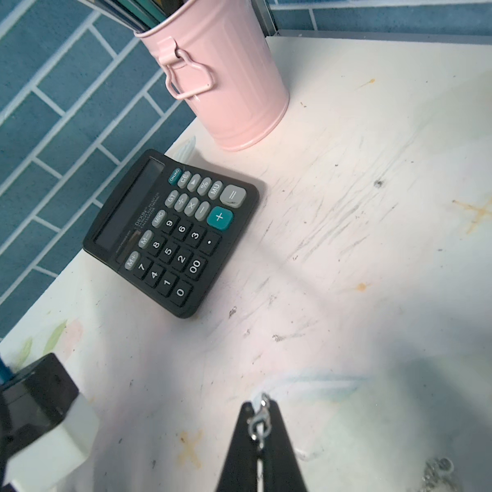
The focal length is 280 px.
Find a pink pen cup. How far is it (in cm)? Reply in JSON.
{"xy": [209, 48], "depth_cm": 20.2}
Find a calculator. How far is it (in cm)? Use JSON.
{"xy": [168, 226], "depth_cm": 24.5}
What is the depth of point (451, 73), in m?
0.206
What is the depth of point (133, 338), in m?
0.240
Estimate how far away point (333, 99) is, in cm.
25.2
